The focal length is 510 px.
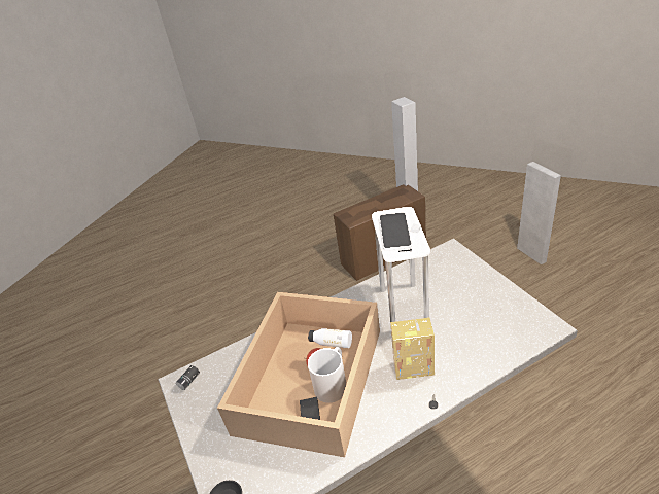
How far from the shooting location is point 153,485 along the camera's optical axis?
217.2cm

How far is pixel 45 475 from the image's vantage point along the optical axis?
228.0cm

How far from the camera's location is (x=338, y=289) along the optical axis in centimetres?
296.3

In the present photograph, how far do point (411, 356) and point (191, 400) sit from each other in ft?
1.983

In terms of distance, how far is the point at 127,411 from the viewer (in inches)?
98.12

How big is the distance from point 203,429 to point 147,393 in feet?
4.549

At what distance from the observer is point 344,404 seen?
3.862 ft

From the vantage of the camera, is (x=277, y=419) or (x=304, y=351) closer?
(x=277, y=419)

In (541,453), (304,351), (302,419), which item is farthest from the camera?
(541,453)

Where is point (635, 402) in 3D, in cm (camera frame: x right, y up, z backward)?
(132.0, -67.3, -214.3)

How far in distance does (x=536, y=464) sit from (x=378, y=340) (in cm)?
105.0

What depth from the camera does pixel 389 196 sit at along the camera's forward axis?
296.4 centimetres

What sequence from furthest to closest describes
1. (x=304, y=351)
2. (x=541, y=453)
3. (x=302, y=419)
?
1. (x=541, y=453)
2. (x=304, y=351)
3. (x=302, y=419)

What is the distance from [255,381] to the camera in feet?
4.541

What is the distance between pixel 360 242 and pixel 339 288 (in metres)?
0.314

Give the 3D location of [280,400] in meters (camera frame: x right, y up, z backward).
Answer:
(-0.128, -0.405, -1.352)

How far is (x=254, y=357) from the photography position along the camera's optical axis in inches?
53.80

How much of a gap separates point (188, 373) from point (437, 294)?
2.510 feet

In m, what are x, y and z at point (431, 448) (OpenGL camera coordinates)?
(0.428, -0.842, -2.119)

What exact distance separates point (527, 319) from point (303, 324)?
0.660m

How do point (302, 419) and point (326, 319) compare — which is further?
point (326, 319)

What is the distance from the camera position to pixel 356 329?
59.08 inches

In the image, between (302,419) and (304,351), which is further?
(304,351)
